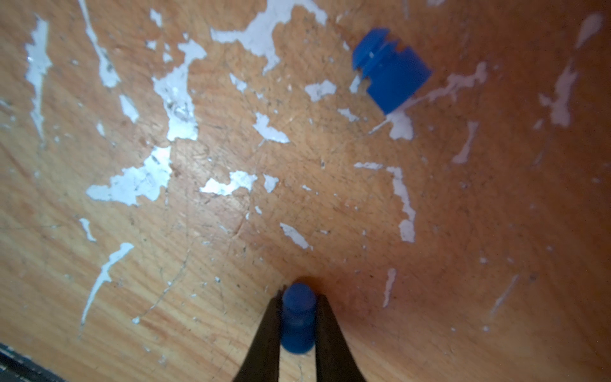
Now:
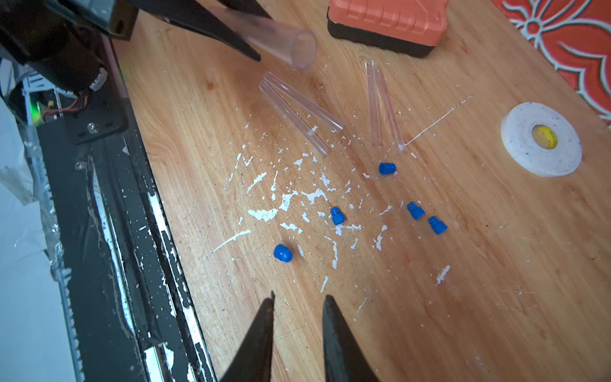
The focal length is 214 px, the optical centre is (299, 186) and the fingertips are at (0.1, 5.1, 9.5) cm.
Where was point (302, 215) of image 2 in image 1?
[256, 124]
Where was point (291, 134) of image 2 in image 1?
out of view
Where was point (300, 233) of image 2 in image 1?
[273, 188]
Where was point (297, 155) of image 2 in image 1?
out of view
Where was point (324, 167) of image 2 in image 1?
out of view
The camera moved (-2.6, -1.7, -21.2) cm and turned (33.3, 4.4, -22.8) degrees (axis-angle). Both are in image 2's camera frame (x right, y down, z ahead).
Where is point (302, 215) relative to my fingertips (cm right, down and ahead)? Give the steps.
Same point in image 1: (256, 124)
Lens distortion: small
Without the rotation = (256, 124) rotated by (-33.3, -4.4, 22.8) degrees = (242, 233)
Disparity in x = 242 - 302 = -60 px
Pixels from centre = 242 - 299 = -57 px
Depth = (focal length * move right - pixels from centre * move ahead) / disparity = (214 * (-2.6) - (-57) * (-21.2)) / (-60) = (-556.4 - 1208.4) / (-60) = -1764.8 / (-60) = 29.4 cm
Right of the camera ≈ 0.5 cm
Down from the camera ≈ 3.7 cm
From the fingertips = (right, down, depth) - fingertips = (0.5, 3.7, 29.4) - (0.1, 5.1, 9.5) = (0.4, -1.4, 19.9) cm
Would the fingertips close on that exact spot? no
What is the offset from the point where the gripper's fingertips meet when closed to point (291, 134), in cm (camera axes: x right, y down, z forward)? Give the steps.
Same point in image 1: out of view, so can't triangulate
Depth ≈ 32.2 cm
Right of the camera ≈ -1.1 cm
Down from the camera ≈ -7.3 cm
From the fingertips = (right, down, depth) - fingertips = (-1.1, -7.3, 32.2) - (0.1, 5.1, 9.5) = (-1.2, -12.4, 22.7) cm
Would the fingertips close on that exact spot? no
